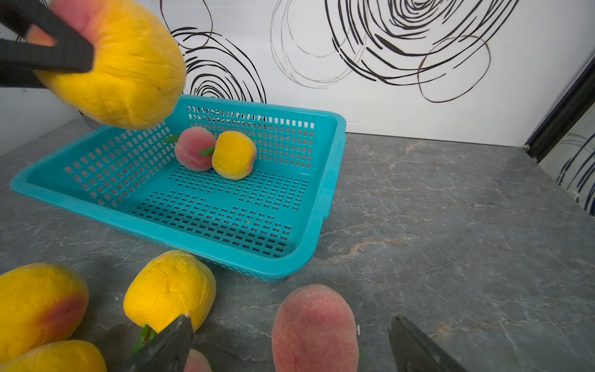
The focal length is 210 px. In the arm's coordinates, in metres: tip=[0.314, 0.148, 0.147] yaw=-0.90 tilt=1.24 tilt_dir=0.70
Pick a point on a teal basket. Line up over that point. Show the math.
Teal basket: at (249, 223)
Spot straight below the gripper: (305, 343)
Error right in the picture: about -0.080 m
Error up in the picture: about 0.147 m
Picture right, in the arm's axes = (cos(yaw), sin(yaw)) = (cos(-0.90), sin(-0.90)) = (0.622, -0.783)
Picture up, in the arm's axes = (-sin(yaw), cos(yaw)) = (0.783, 0.622)
Move = error right * picture right + error up * picture up = -0.080 * (0.622, -0.783) + 0.147 * (0.783, 0.622) = (0.065, 0.154) m
Goal = tip + move = (0.314, 0.148) + (0.065, 0.154) = (0.379, 0.302) m
Distance to move = sqrt(0.065^2 + 0.154^2) = 0.167 m
Lined up to begin with (within 0.02 m)? 0.167 >= 0.02, so no
